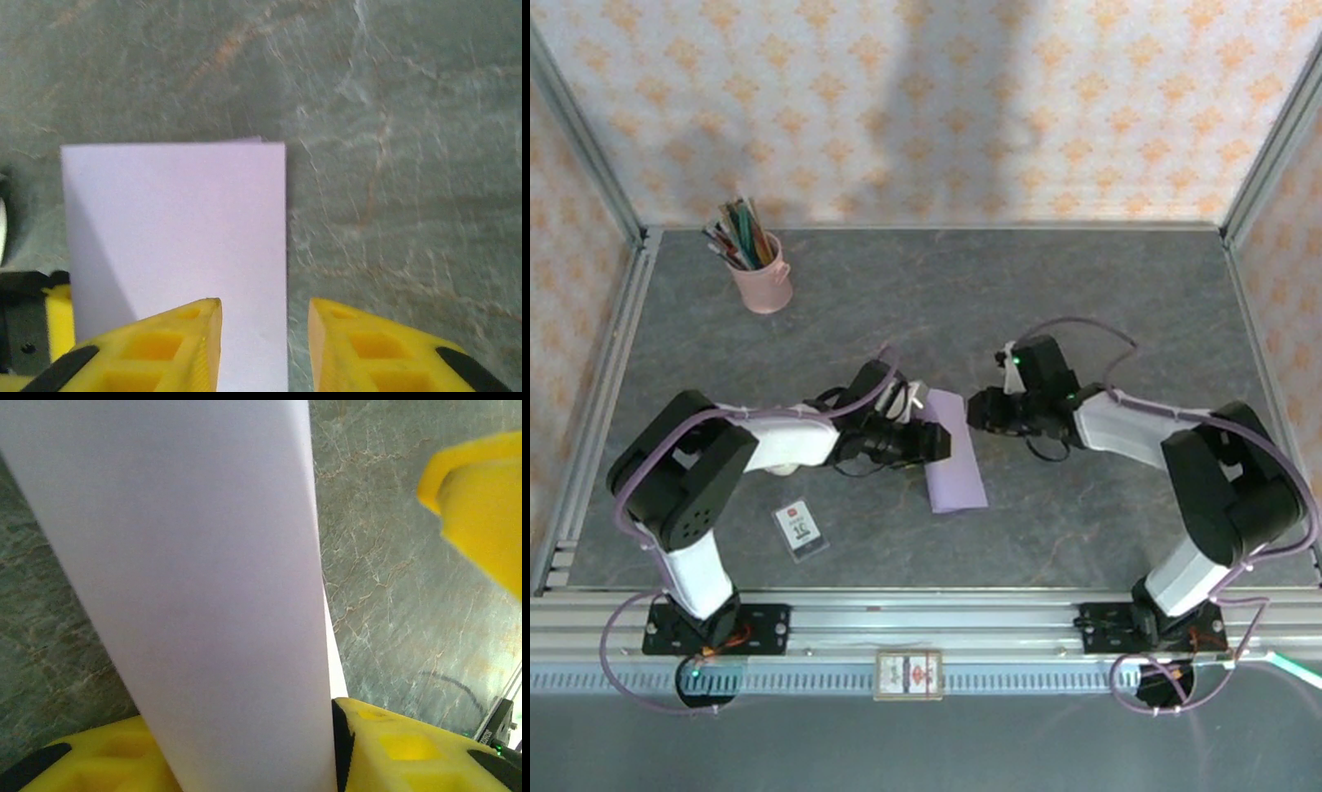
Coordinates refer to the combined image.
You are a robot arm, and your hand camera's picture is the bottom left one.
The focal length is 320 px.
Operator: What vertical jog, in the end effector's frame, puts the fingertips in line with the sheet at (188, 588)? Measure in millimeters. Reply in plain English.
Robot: You need 53 mm up.
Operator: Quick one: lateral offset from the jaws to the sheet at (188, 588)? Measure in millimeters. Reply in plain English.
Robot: My estimate is 11 mm left.
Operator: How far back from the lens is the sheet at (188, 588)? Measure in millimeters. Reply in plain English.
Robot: 47 mm from the camera.
